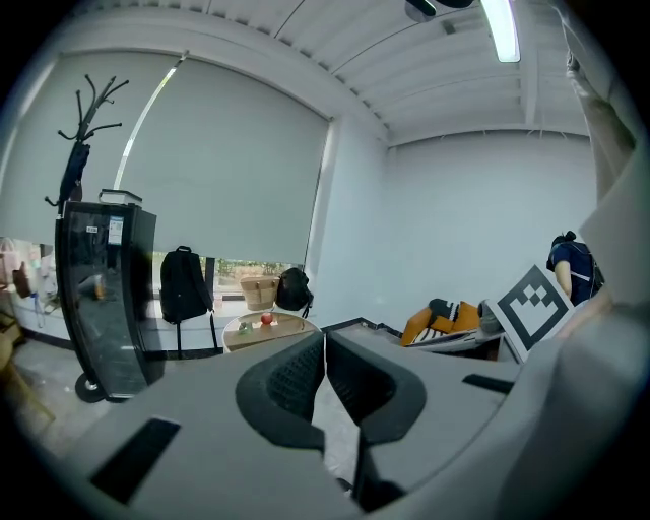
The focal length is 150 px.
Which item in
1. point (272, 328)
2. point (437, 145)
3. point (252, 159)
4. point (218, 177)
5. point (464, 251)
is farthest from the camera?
point (437, 145)

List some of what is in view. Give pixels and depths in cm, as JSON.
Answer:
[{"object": "table", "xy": [265, 330], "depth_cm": 89.2}]

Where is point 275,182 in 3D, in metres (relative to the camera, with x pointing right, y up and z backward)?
(-0.452, 0.713, -1.354)

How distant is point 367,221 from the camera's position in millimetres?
1956

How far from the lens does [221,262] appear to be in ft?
4.00

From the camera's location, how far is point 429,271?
1.70 meters

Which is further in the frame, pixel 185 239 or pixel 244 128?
pixel 244 128

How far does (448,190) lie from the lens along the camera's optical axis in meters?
1.54

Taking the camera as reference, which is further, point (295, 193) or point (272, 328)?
point (295, 193)

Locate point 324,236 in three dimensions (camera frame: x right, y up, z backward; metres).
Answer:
(0.013, 0.213, -1.557)

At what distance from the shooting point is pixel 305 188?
156.9cm

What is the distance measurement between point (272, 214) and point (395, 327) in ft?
6.92

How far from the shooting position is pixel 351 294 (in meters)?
1.98

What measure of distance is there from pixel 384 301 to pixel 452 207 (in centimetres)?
153.4

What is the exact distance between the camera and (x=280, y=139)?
1292mm

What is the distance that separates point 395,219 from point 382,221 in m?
0.20

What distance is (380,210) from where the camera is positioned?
6.961 feet

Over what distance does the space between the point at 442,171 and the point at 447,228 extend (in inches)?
30.83
